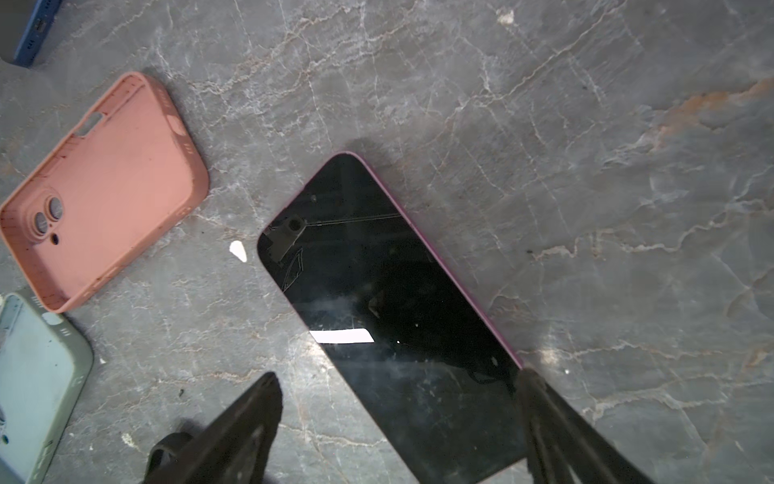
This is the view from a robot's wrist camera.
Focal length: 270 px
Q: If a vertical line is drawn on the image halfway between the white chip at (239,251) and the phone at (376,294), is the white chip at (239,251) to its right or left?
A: left
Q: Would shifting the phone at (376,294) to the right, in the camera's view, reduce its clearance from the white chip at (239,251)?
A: no
